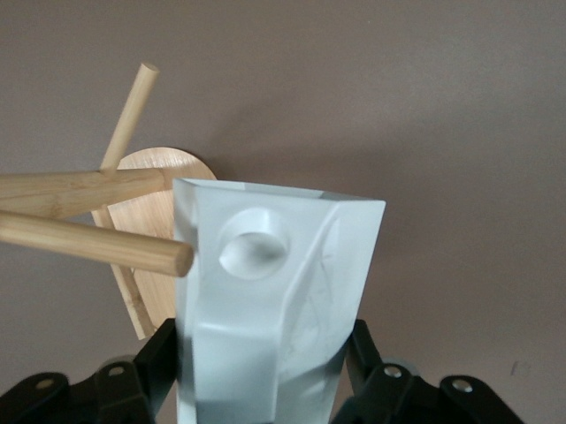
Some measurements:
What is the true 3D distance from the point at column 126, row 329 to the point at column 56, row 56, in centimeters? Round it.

29 cm

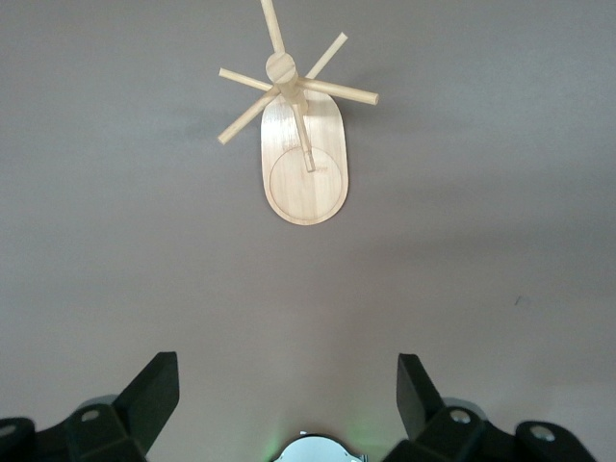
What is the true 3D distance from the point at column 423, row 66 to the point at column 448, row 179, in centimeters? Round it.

18 cm

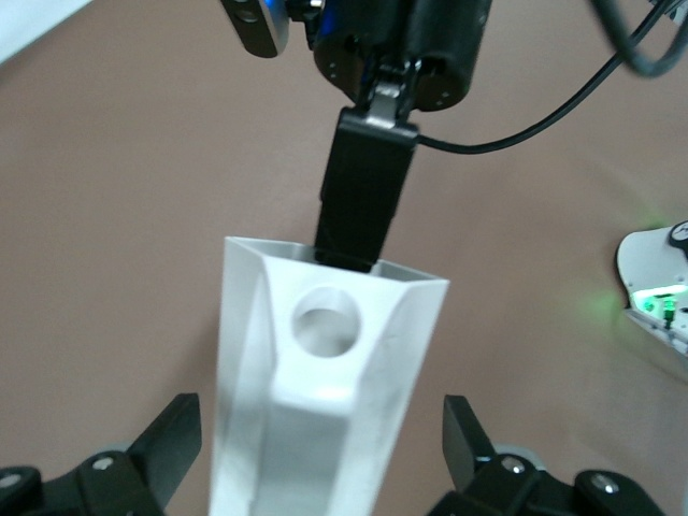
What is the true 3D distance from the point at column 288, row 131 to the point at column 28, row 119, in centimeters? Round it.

35 cm

